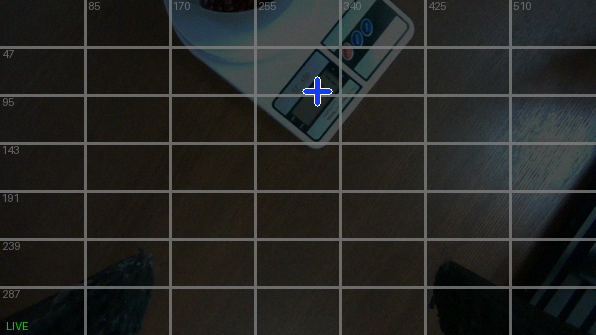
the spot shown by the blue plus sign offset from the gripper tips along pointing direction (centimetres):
21.1
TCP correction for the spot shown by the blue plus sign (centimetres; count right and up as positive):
1.8, 1.3
